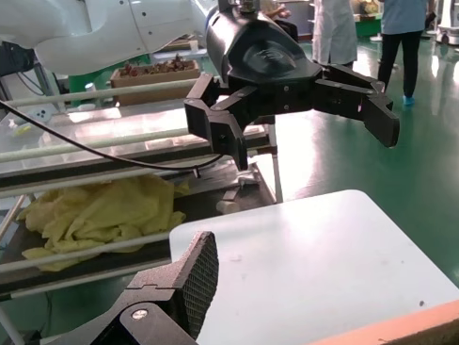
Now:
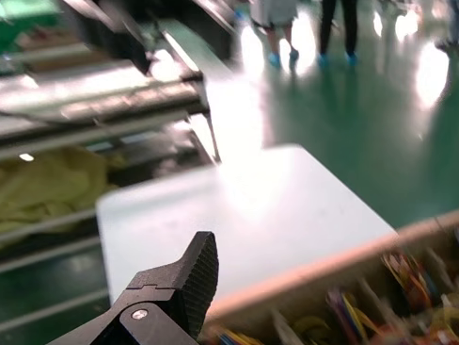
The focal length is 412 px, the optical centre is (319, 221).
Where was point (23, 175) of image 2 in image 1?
[102, 198]
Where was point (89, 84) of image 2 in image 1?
[170, 118]
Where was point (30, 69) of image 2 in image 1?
[117, 101]
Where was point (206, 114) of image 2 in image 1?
[273, 153]
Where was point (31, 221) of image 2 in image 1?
[105, 241]
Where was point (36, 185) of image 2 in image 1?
[113, 208]
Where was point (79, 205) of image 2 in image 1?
[147, 229]
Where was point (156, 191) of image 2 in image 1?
[223, 225]
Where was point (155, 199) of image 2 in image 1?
[223, 233]
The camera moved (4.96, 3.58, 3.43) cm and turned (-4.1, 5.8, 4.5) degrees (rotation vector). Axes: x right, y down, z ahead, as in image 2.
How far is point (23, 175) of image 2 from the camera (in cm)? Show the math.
Same point in image 1: (102, 198)
Lens distortion: too large to triangulate
Depth by eye ~ 140.3 cm
